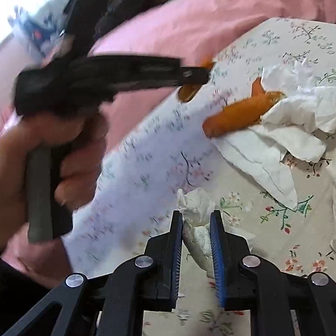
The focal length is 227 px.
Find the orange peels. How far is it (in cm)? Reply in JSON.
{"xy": [243, 114], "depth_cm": 18.4}
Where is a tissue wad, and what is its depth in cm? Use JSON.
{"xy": [195, 212], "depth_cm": 13.4}
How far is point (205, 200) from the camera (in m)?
0.140
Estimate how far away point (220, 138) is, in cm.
21.2
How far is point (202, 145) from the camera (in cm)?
21.9
